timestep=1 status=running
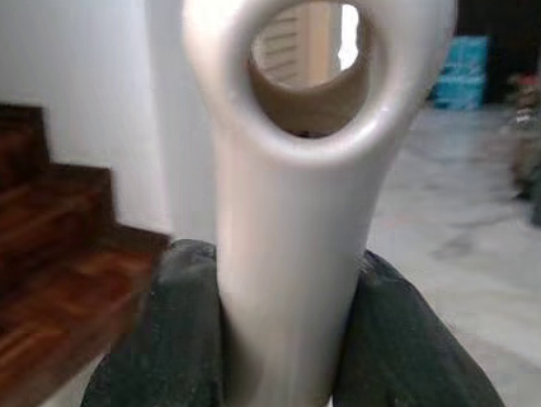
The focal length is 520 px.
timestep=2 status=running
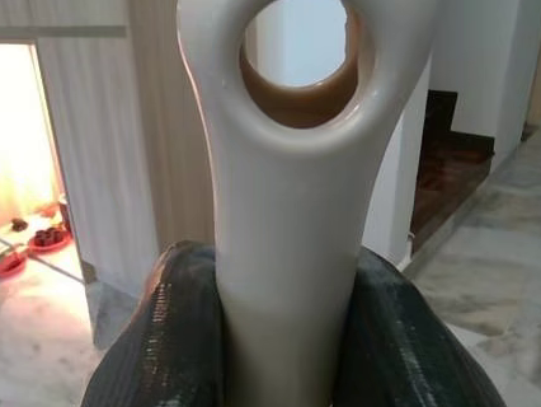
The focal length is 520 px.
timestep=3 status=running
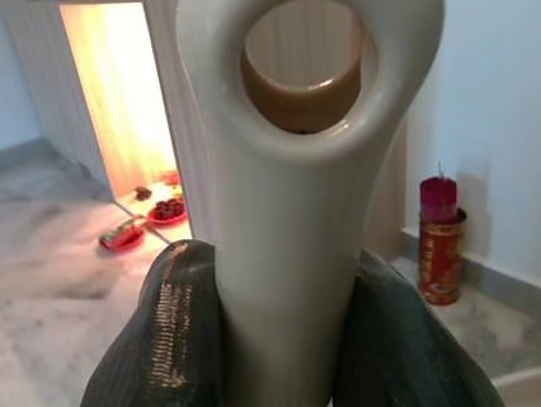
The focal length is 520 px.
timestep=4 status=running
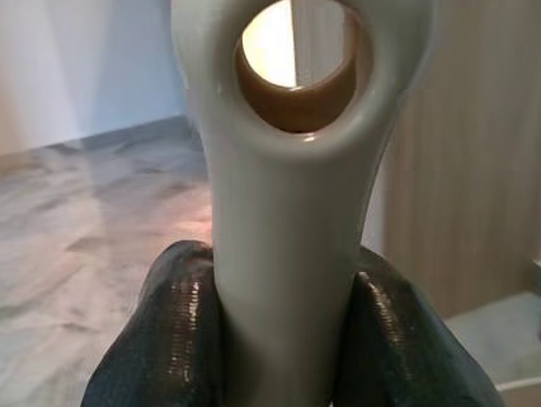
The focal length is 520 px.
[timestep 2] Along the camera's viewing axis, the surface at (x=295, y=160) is six centimetres out.
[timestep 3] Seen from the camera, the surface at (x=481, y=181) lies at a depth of one hundred twelve centimetres.
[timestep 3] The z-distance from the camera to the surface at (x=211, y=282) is seven centimetres.
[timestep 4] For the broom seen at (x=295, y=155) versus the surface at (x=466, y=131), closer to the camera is the broom seen at (x=295, y=155).
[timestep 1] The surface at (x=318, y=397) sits eight centimetres from the camera.
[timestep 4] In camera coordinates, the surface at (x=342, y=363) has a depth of eight centimetres.
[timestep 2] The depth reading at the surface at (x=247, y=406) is eight centimetres.
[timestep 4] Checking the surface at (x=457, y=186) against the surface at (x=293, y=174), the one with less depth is the surface at (x=293, y=174).
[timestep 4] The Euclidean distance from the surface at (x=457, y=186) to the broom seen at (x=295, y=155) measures one hundred five centimetres.
